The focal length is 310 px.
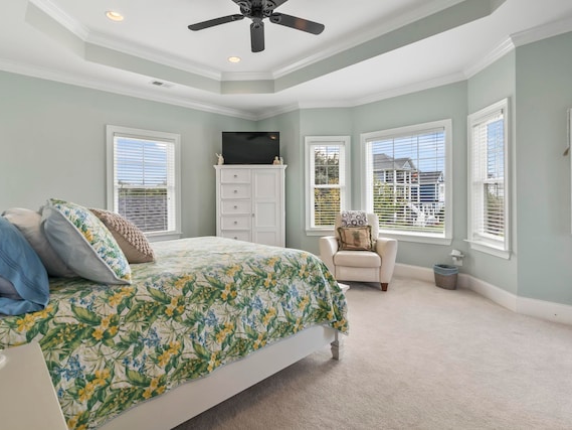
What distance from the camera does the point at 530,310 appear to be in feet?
9.87

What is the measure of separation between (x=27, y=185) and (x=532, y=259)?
17.5ft

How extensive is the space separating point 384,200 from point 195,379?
3928 mm

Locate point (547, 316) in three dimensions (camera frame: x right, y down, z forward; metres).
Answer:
(2.44, 0.95, 2.91)

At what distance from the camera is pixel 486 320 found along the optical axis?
291 cm

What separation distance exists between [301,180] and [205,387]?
3.85 m

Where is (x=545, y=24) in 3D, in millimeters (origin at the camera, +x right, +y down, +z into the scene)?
(2337, -1714, 2806)

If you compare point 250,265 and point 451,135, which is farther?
point 451,135

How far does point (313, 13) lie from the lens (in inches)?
117

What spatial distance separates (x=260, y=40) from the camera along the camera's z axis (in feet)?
8.98

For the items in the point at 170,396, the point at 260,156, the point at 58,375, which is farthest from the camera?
the point at 260,156

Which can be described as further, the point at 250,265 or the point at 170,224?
the point at 170,224

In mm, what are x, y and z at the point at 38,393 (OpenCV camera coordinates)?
(-544, 391, 670)

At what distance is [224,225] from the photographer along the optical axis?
4.77 metres

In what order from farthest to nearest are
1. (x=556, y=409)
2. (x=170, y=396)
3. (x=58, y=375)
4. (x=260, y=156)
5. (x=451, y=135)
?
(x=260, y=156) > (x=451, y=135) > (x=556, y=409) > (x=170, y=396) > (x=58, y=375)

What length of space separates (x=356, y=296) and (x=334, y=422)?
6.92ft

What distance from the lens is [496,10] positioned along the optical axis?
8.44 feet

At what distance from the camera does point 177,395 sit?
4.72 ft

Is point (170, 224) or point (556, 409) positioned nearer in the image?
point (556, 409)

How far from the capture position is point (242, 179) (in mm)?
4773

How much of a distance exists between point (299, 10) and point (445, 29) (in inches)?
54.1

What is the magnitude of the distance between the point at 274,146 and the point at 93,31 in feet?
8.84

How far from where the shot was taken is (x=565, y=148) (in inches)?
111
